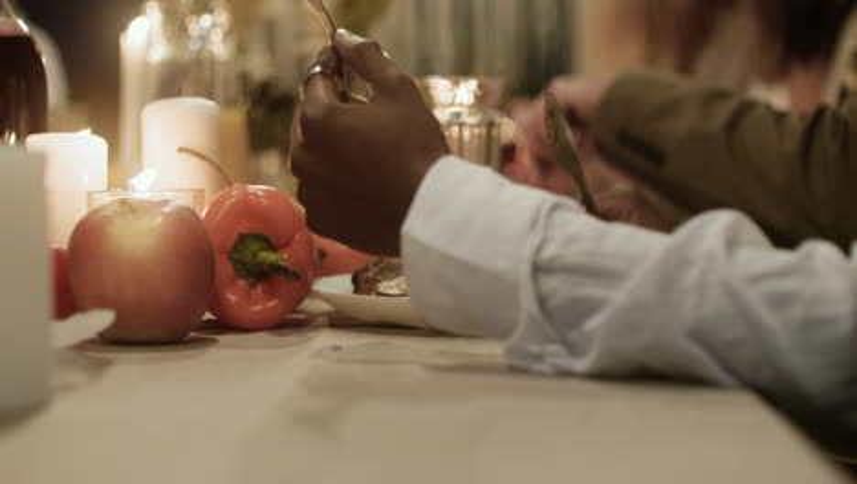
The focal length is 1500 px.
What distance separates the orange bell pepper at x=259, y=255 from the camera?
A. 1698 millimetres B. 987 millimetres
B

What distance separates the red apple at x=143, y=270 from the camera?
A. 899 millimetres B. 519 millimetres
A

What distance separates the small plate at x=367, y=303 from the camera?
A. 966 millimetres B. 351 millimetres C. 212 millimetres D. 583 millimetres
A

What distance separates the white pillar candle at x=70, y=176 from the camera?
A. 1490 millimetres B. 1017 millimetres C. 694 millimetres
B

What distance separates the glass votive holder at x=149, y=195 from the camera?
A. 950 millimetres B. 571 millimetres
A

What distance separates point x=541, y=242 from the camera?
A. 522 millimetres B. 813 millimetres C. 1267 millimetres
B

